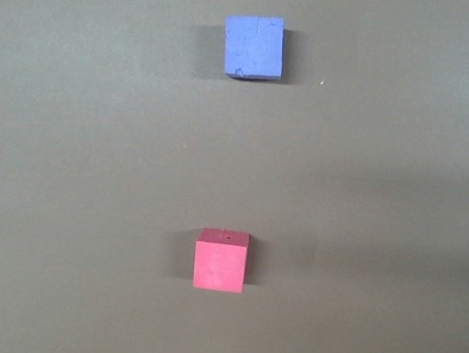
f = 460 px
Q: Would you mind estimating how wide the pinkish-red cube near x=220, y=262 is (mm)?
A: 65
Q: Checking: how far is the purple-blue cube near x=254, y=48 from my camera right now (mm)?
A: 488
